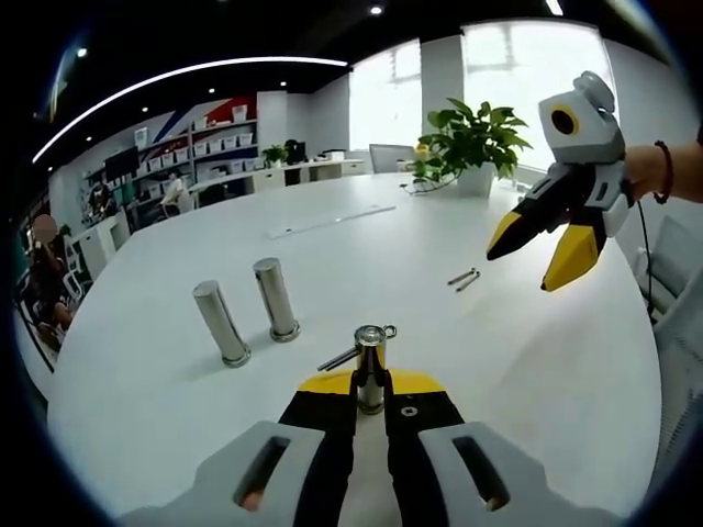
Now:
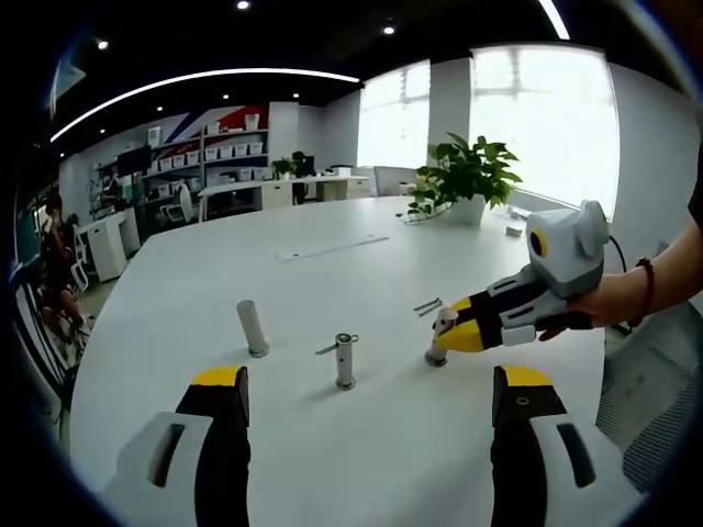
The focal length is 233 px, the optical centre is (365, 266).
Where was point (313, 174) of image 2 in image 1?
[305, 160]
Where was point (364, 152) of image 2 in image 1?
[355, 136]
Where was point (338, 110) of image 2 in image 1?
[327, 95]
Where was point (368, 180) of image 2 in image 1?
[363, 162]
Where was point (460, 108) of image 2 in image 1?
[454, 84]
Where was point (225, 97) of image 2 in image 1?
[211, 91]
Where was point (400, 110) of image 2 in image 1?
[391, 90]
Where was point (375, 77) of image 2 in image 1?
[363, 59]
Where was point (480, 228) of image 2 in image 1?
[490, 200]
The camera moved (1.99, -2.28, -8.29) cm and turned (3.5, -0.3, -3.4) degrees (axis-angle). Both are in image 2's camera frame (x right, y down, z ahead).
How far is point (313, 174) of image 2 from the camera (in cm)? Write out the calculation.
In image 1: (305, 160)
Lens distortion: too large to triangulate
Estimated depth ~ 363.3 cm
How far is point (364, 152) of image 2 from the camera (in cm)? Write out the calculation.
In image 1: (355, 136)
Lens distortion: too large to triangulate
Estimated depth ~ 416.5 cm
